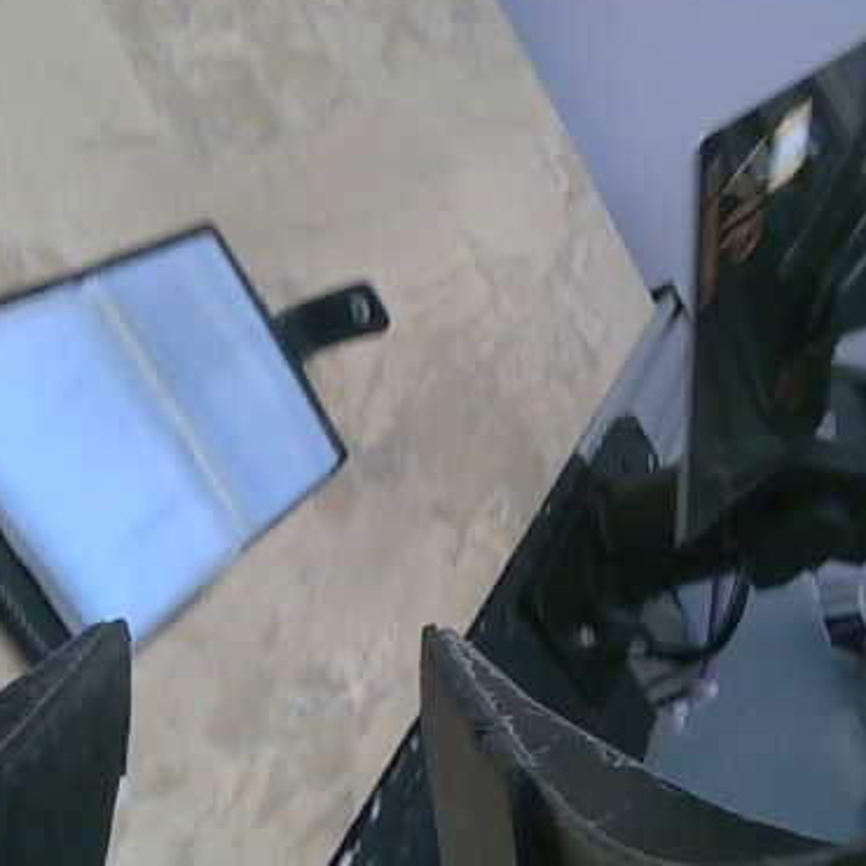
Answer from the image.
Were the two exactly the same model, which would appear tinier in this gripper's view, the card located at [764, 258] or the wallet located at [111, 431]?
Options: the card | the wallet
the wallet

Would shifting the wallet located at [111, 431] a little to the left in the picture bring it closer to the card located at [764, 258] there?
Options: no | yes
no

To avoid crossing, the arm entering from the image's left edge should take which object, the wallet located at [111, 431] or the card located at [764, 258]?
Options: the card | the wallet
the wallet

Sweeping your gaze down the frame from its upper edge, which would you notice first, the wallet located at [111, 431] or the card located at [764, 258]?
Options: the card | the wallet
the card

